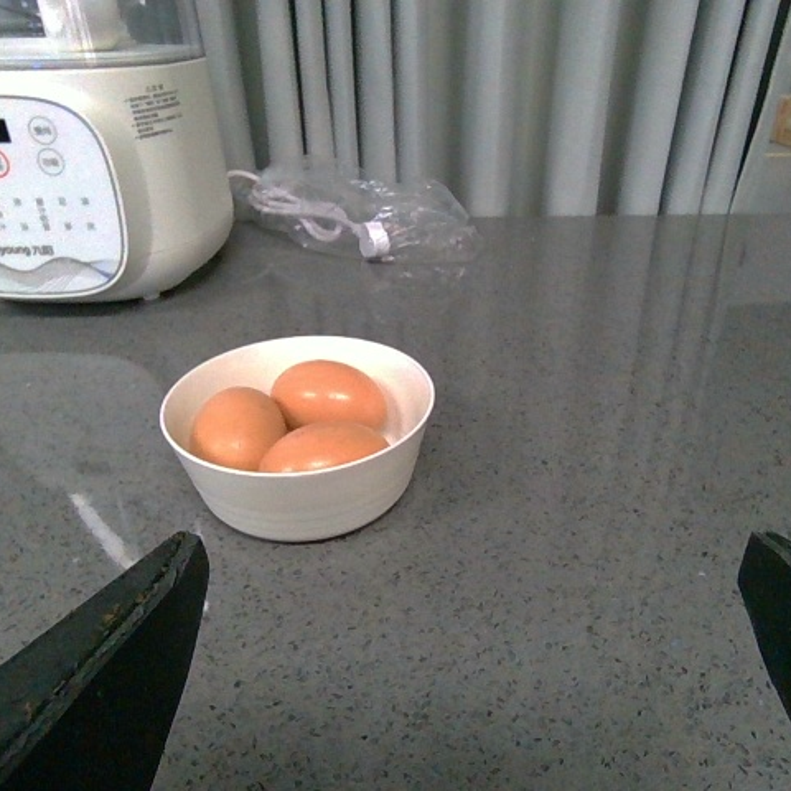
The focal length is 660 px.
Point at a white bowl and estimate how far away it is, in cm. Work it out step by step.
Location: (325, 503)
Opposite edges: (167, 439), (421, 439)
Apparent size = 421 - 167 = 254 px
Real size ≈ 10.5 cm
Depth = focal length * real size / apparent size = 660 * 10.5 / 254 = 27.3 cm
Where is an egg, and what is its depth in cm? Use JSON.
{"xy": [239, 421], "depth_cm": 28.2}
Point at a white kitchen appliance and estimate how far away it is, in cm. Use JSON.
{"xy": [53, 140], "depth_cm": 41.0}
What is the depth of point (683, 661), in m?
0.225
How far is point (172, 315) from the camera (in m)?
0.488
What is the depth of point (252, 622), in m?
0.242
